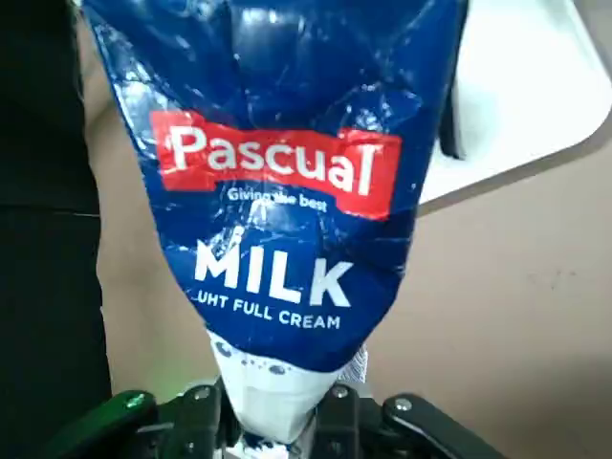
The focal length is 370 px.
The estimated distance from the milk at pixel (278, 220) to the point at (165, 176) is 2.3 cm.
The scene depth at the milk at pixel (278, 220) is 7.1 cm.
Measured from the camera, the point at (85, 310) is 74.0 cm away.
The distance from the camera to the point at (522, 100) comes out to 30.7 cm.
